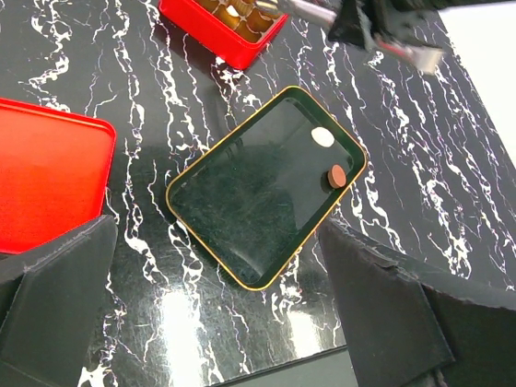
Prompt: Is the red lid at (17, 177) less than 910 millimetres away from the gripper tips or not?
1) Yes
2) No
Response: 1) Yes

